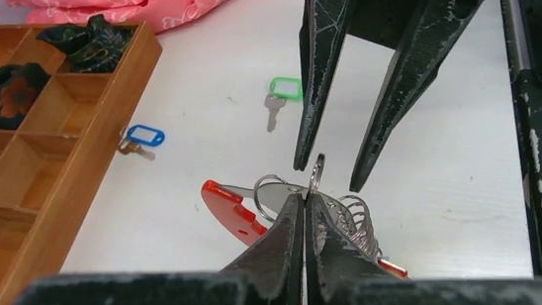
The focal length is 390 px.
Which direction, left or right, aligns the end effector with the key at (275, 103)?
That's left.
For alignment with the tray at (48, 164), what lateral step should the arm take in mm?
That's 296 millimetres left.
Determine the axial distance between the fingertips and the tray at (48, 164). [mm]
About 190 millimetres along the axis.
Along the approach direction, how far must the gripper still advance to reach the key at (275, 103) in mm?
243 millimetres ahead.
